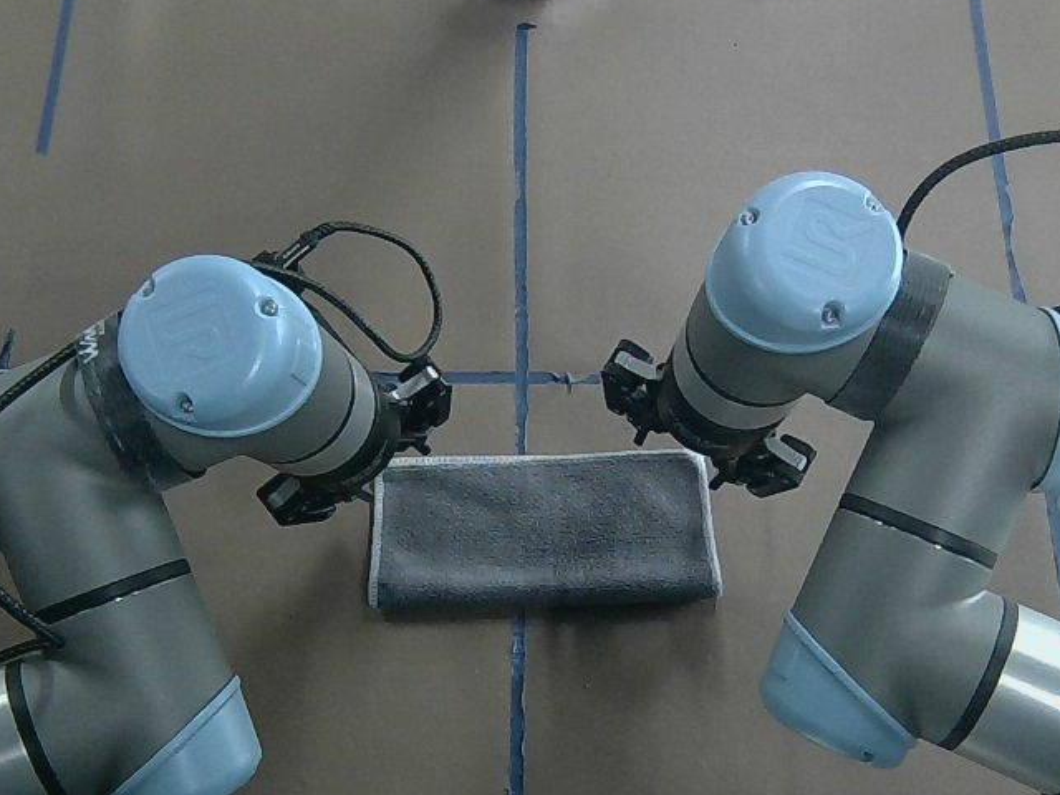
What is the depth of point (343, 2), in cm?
102.7
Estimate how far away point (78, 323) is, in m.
0.91
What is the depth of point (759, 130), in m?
0.98
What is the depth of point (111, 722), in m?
0.51
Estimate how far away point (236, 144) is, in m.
0.97
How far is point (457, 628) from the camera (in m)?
0.83
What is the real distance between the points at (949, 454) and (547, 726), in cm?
38.3
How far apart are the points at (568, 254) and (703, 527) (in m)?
0.26
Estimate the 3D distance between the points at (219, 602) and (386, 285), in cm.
28.5
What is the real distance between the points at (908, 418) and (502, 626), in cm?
38.3
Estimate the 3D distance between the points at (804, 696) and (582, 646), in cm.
31.5
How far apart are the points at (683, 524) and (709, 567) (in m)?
0.04
